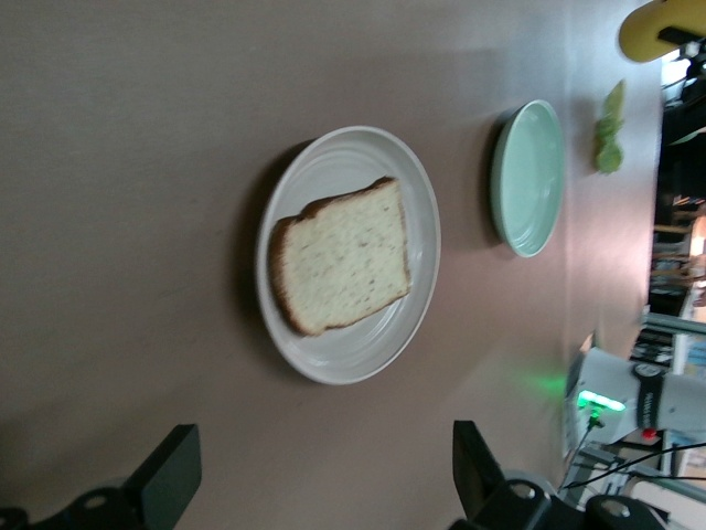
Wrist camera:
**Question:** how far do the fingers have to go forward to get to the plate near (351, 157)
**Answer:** Estimated 0.18 m.

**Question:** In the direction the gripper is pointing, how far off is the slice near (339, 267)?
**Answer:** 0.17 m along the approach axis.

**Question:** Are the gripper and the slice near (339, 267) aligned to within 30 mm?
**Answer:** No

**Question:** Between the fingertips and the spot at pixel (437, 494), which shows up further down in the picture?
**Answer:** In the picture, the spot at pixel (437, 494) appears further down.

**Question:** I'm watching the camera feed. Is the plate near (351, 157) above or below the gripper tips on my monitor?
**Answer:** The plate near (351, 157) appears above the gripper tips in the image.

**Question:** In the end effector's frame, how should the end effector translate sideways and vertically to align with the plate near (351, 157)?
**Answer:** Move the gripper 0.01 m right and 0.13 m up.

